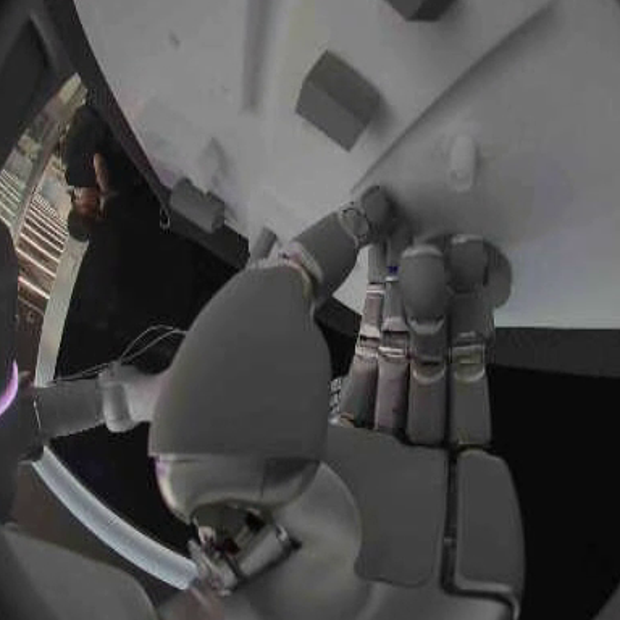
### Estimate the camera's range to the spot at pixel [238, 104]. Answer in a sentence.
The estimated depth of the spot at pixel [238, 104] from the camera is 8.6 cm.

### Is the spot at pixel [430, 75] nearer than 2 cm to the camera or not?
No

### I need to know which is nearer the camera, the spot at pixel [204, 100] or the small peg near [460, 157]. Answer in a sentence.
Of the spot at pixel [204, 100] and the small peg near [460, 157], nearest the camera position is the small peg near [460, 157].

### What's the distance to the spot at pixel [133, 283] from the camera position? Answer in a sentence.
Looking through the camera, the spot at pixel [133, 283] is about 47.4 cm away.

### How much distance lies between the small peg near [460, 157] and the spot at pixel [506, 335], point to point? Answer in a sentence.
The straight-line distance between the small peg near [460, 157] and the spot at pixel [506, 335] is 17.1 cm.

